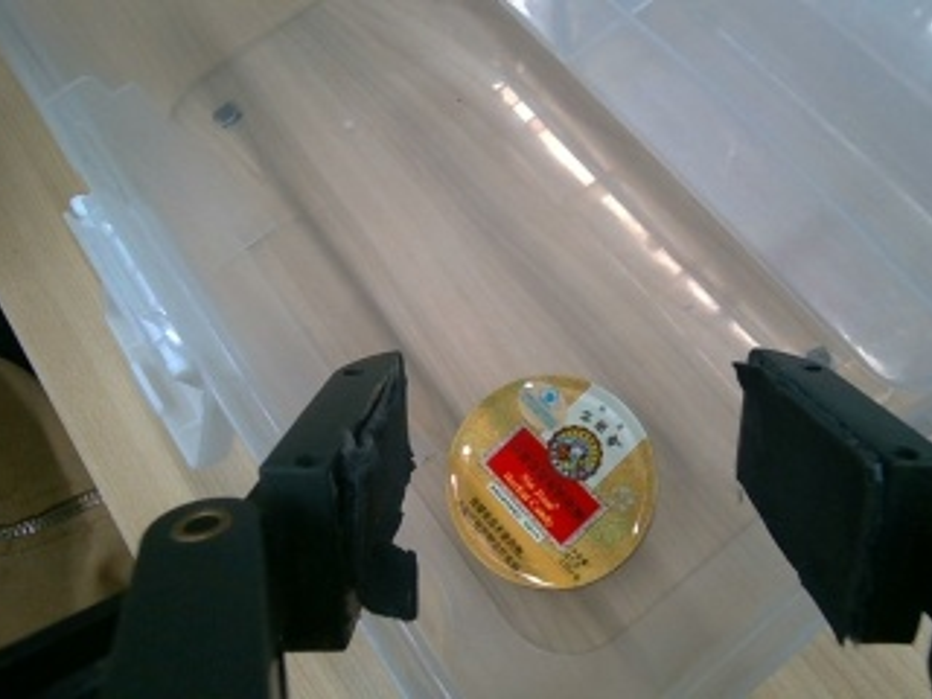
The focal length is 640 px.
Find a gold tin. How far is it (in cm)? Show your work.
Pixel: (554, 482)
Edges: (553, 377), (553, 586)
Size in the image = 586 - 377 = 209 px
True size ≈ 6.7 cm
Distance from the camera = focal length * true size / size in the image = 640 * 6.7 / 209 = 20.5 cm
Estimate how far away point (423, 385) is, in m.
0.245
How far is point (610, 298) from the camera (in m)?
0.248
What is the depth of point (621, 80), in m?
0.276
